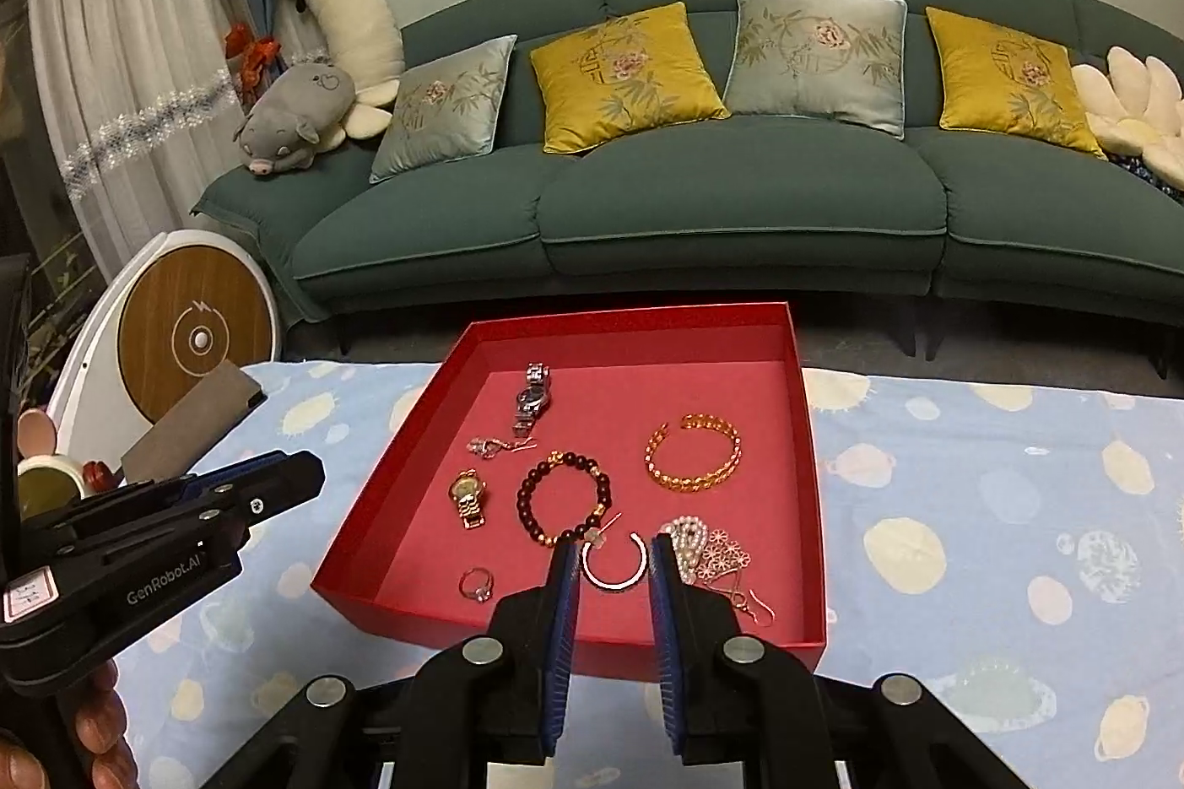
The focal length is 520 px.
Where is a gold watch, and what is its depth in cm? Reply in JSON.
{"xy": [467, 487], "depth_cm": 30.4}
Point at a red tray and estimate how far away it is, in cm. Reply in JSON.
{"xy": [627, 373], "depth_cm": 38.3}
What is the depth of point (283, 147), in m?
0.98
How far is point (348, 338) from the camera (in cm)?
142.4
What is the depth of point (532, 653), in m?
0.08
